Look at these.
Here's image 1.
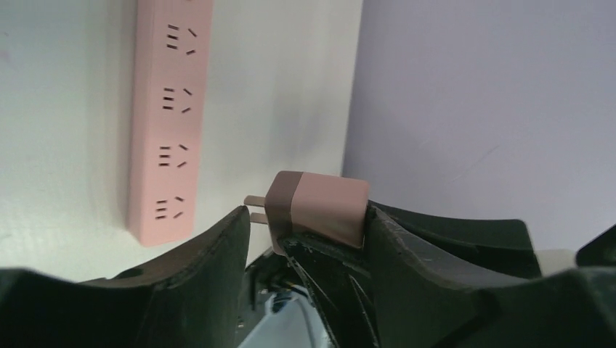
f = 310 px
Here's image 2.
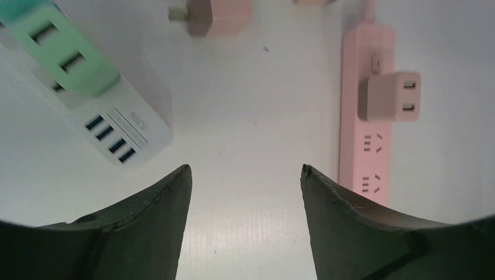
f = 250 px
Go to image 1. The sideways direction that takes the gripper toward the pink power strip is left.
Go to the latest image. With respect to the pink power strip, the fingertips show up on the left side of the frame.
